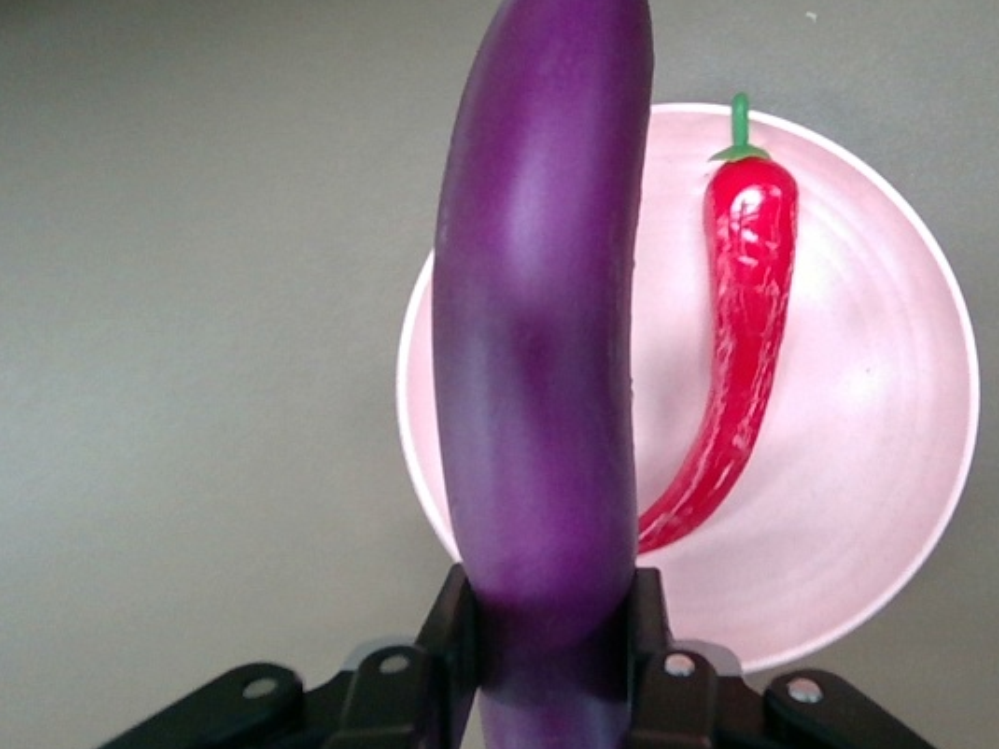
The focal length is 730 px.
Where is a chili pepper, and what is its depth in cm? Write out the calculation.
Position in the image: (749, 208)
Endpoints: (691, 529), (766, 153)
Apparent size = sqrt((766 - 691)^2 + (529 - 153)^2) = 383 px
Actual size ≈ 13.3 cm
Depth = focal length * actual size / apparent size = 730 * 13.3 / 383 = 25.3 cm
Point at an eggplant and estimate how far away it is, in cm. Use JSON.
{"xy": [538, 213], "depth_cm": 11.0}
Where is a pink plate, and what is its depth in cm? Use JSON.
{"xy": [841, 507], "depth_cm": 25.7}
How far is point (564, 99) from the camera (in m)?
0.109
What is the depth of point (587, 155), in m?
0.110
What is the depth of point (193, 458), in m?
0.296
